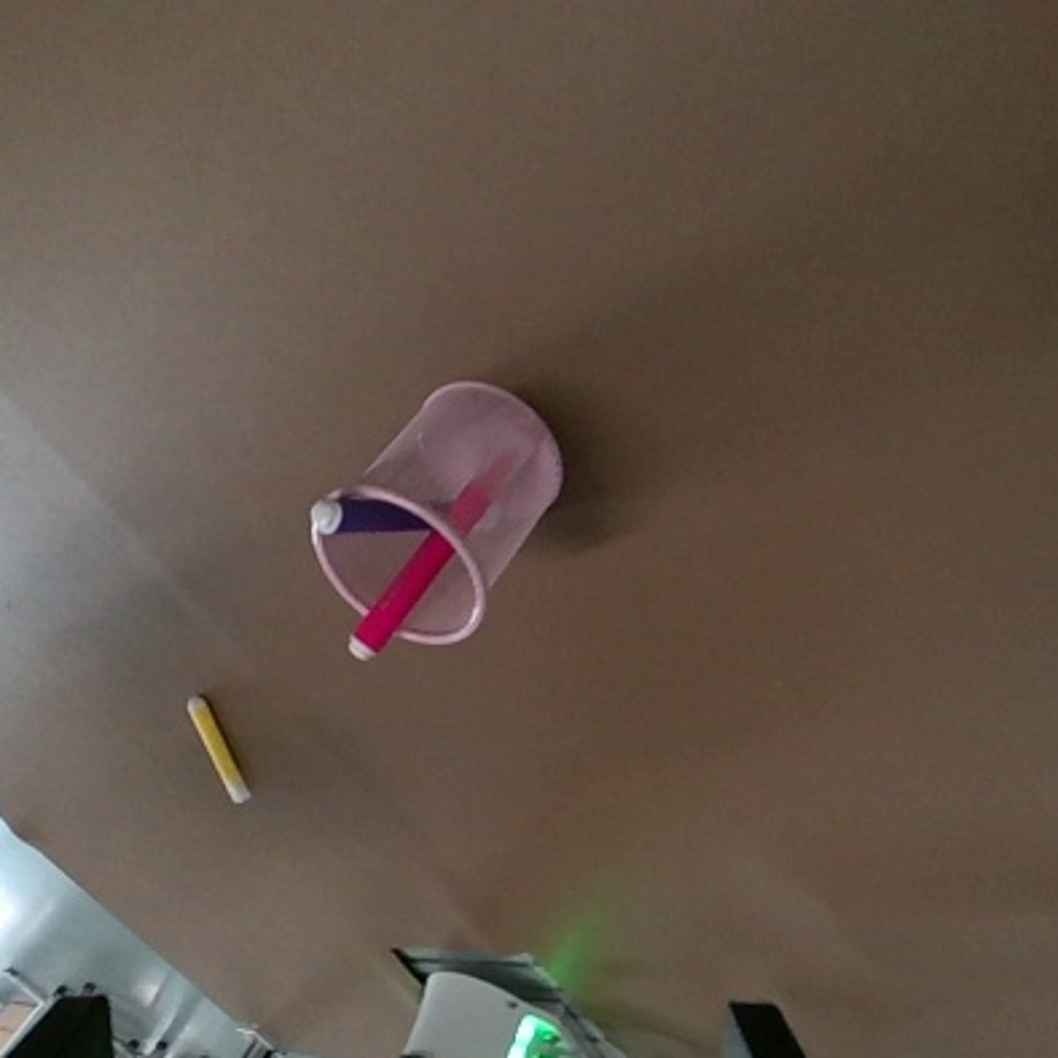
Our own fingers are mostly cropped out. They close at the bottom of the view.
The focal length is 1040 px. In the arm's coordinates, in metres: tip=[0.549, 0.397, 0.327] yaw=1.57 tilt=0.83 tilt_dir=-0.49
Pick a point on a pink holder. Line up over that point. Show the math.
Pink holder: pixel (473, 468)
Spot straight below the gripper: (879, 210)
Error right in the image ≈ -0.138 m
Error up in the image ≈ -0.126 m
Image right, in the arm's axes = (cos(yaw), sin(yaw)) = (cos(1.57), sin(1.57)) = (0.001, 1.000)
Image up, in the arm's axes = (-sin(yaw), cos(yaw)) = (-1.000, 0.001)
Move = error right × image right + error up × image up = -0.138 × (0.001, 1.000) + (-0.126) × (-1.000, 0.001) = (0.126, -0.138) m
New position = tip + move = (0.549, 0.397) + (0.126, -0.138) = (0.675, 0.259) m
Distance to move = √(0.126² + (-0.138)²) = 0.187 m
Lined up before moving (within 0.02 m)? 0.187 ≥ 0.02, so no
